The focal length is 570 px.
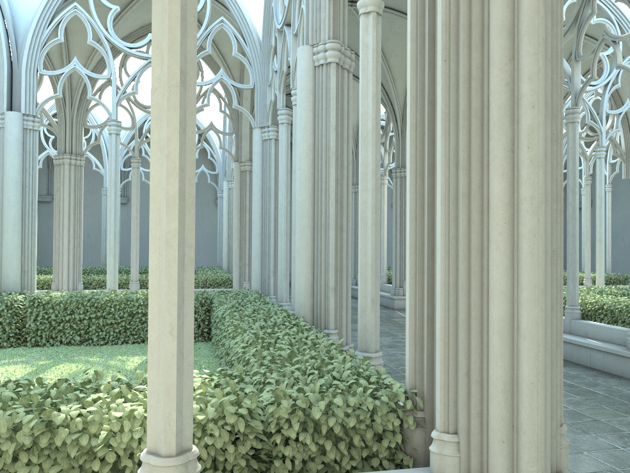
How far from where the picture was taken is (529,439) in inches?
103

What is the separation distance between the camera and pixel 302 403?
3.07 m

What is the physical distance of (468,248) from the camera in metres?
2.81

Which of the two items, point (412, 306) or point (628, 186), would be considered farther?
point (628, 186)

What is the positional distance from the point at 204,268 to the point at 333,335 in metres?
16.3

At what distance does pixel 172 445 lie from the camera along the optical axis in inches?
97.9

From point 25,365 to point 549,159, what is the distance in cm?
744

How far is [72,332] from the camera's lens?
30.9 ft

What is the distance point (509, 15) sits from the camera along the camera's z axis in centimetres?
273

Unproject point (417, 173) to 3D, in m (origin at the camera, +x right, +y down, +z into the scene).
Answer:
(0.59, -0.36, 3.25)

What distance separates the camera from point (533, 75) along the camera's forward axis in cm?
266

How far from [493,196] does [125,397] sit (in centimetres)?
229

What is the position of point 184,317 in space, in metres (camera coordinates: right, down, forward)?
(-0.59, 0.37, 2.55)

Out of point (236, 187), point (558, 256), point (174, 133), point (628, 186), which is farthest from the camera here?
point (628, 186)

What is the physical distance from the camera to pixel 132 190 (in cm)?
1505

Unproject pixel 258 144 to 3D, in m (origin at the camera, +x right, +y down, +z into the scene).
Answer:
(-1.10, -1.80, 11.07)

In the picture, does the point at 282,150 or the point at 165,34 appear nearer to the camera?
the point at 165,34

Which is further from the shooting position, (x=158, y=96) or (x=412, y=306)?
(x=412, y=306)

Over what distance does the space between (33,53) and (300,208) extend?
6.75 m

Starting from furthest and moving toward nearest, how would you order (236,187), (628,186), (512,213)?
(628,186)
(236,187)
(512,213)

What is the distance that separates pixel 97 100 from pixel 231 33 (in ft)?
9.32

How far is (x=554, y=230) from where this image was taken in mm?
2883

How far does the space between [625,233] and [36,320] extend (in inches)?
949
